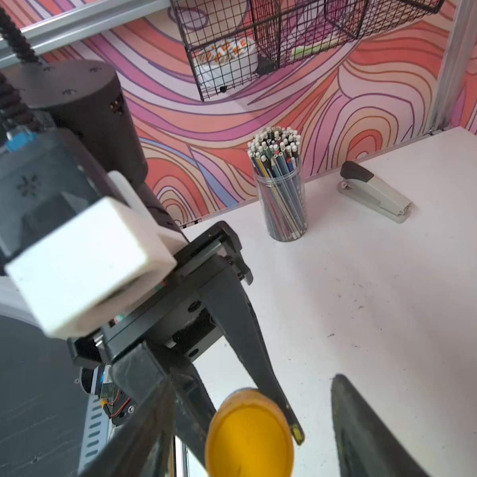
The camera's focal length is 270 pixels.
Query: If I'm looking through this camera, how far away is the yellow lid at <249, 444>? I need it in inches.
Result: roughly 3.9 inches
Query: teleop check: sideways distance from claw to the pencil cup? I need it in inches.
Result: right 1.7 inches
Query: How far is the yellow lid at <249, 444> displaced vertically from the end effector's aim, in the end effector frame? I need it in inches.
Result: down 0.8 inches
Query: How far ahead, along the approach direction, is the pencil cup from the gripper fingers? I need it in inches.
Result: roughly 14.7 inches
